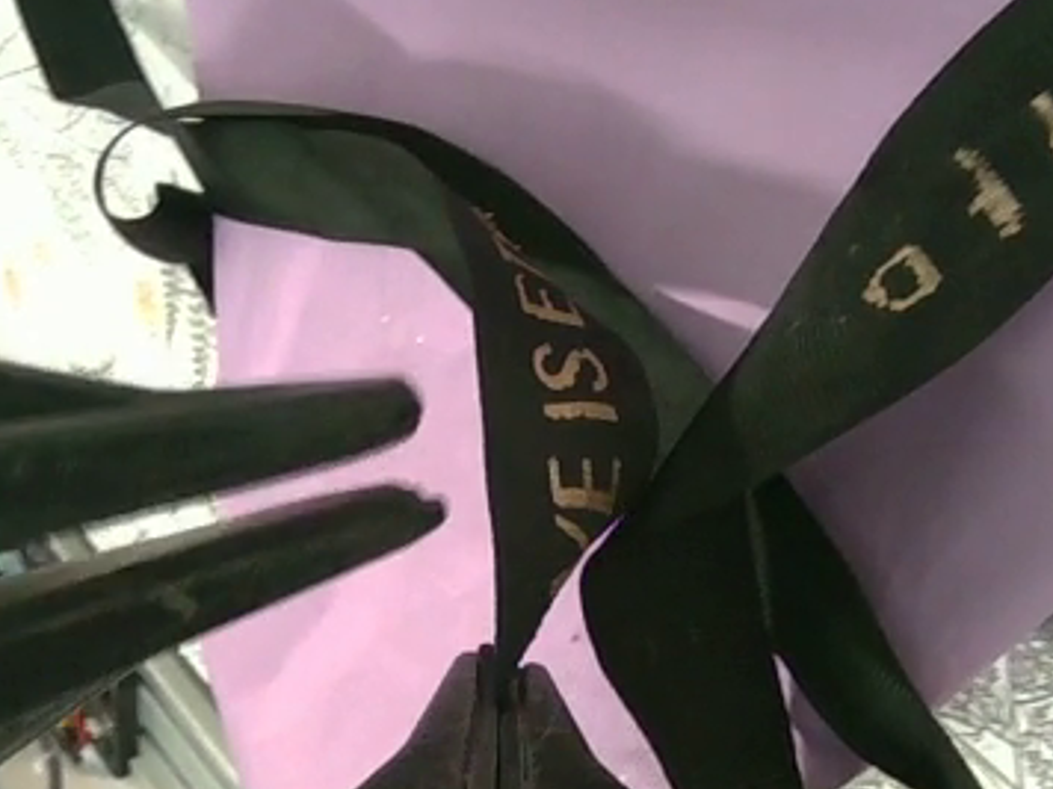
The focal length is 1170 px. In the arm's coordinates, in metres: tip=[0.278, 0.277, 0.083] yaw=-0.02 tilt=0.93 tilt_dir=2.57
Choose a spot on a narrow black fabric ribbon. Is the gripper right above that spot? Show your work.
Narrow black fabric ribbon: pixel (711, 580)
Going straight down, the gripper lands at: (603, 637)
Offset right in the image ≈ 0.008 m
Offset up in the image ≈ 0.008 m
Image right, in the arm's axes = (cos(yaw), sin(yaw)) = (cos(-0.02), sin(-0.02)) = (1.000, -0.020)
Image up, in the arm's axes = (-sin(yaw), cos(yaw)) = (0.020, 1.000)
Move = offset right × image right + offset up × image up = 0.008 × (1.000, -0.020) + 0.008 × (0.020, 1.000) = (0.008, 0.008) m
Goal = tip + move = (0.278, 0.277) + (0.008, 0.008) = (0.286, 0.285) m
Length of the move = √(0.008² + 0.008²) = 0.011 m
Lined up (within 0.02 m)? 0.011 < 0.02, so yes
